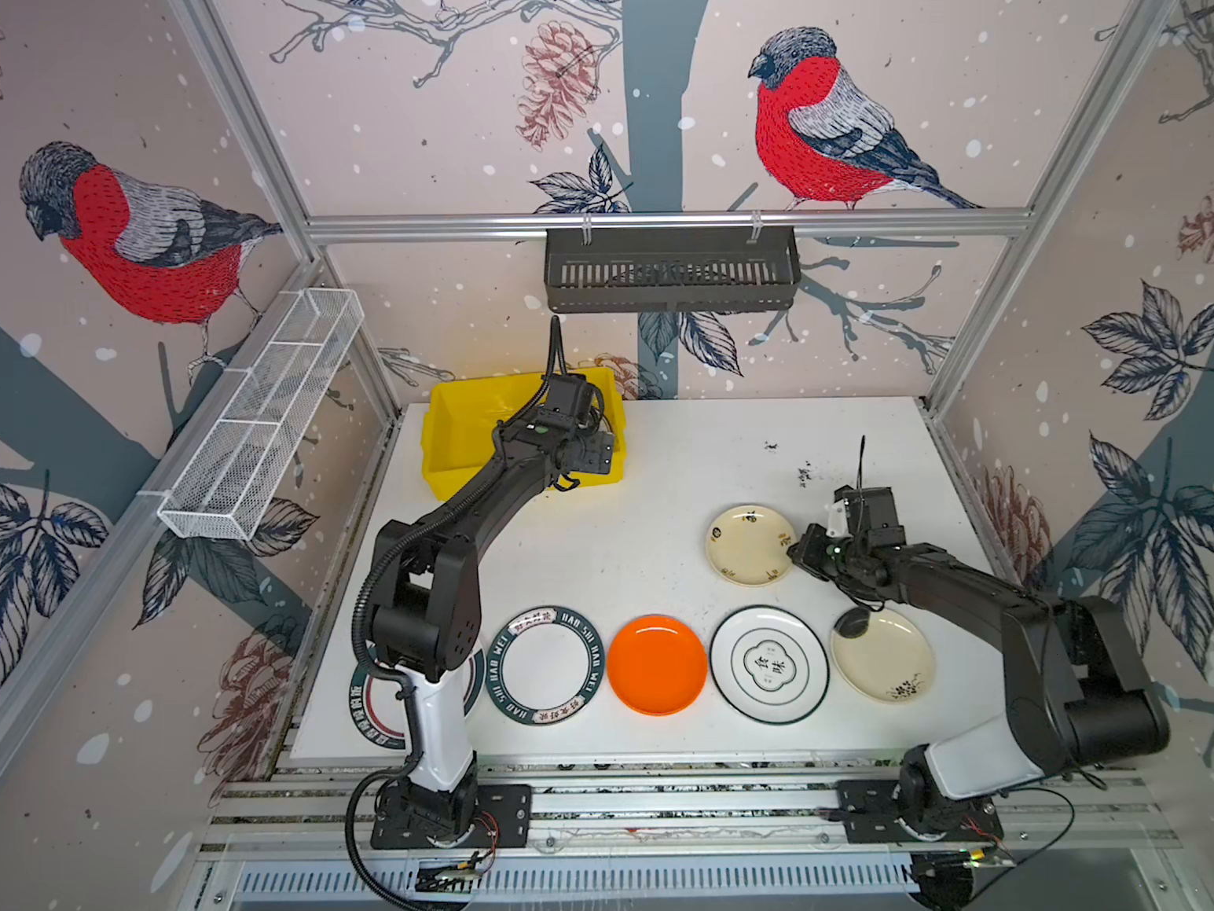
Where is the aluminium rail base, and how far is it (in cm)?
(291, 828), 74.7 cm
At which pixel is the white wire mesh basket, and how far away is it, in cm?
(274, 389), 83.8 cm
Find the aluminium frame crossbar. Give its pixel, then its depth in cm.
(328, 229), 95.9 cm
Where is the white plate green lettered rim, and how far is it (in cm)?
(544, 666), 87.7 cm
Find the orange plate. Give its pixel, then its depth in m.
(658, 665), 0.873 m
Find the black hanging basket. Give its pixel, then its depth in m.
(584, 275), 0.968 m
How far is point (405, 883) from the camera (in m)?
0.703
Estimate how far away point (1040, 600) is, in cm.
51.2
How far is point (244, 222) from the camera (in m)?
0.854
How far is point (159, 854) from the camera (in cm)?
68.0
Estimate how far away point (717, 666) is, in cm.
86.5
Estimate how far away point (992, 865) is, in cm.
69.2
